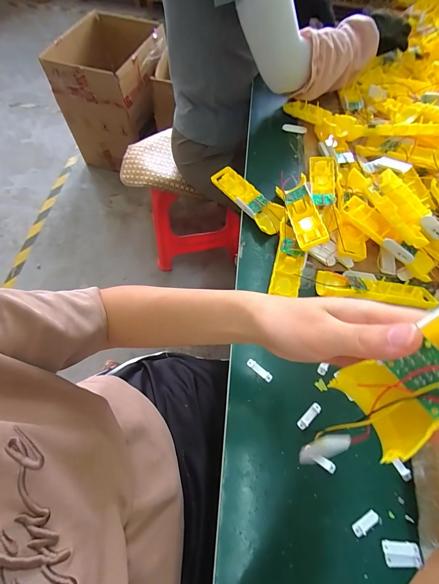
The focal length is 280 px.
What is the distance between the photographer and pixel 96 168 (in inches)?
61.89

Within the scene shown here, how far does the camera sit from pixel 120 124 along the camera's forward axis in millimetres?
1287

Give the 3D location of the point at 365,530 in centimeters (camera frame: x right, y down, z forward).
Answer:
(15.7, 25.6, 29.8)

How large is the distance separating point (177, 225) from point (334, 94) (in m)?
0.890

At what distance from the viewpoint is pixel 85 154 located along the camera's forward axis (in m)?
1.558

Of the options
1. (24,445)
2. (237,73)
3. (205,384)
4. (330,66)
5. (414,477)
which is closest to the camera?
(24,445)

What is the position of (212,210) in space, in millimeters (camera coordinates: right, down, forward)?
(-39, -432, 1474)

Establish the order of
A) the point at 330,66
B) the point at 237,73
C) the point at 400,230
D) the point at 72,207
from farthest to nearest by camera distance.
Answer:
the point at 72,207, the point at 237,73, the point at 330,66, the point at 400,230

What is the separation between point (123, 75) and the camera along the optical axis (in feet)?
3.620

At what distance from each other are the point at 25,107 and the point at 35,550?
2454mm

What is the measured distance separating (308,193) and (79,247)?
50.19 inches

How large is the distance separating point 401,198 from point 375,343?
34.4cm

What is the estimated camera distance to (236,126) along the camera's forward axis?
714 millimetres

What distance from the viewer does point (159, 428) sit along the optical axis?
401 millimetres

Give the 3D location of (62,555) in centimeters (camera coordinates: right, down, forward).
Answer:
(-11.8, 19.9, 20.9)

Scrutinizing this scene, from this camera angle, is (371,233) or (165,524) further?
(371,233)

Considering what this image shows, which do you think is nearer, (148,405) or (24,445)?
(24,445)

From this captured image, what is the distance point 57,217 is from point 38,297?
1.352m

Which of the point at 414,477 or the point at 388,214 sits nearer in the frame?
the point at 414,477

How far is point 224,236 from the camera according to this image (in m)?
1.166

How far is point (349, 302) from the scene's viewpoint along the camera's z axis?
18.0cm

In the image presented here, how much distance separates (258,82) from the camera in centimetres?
64.8

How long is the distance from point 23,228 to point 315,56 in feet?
4.648
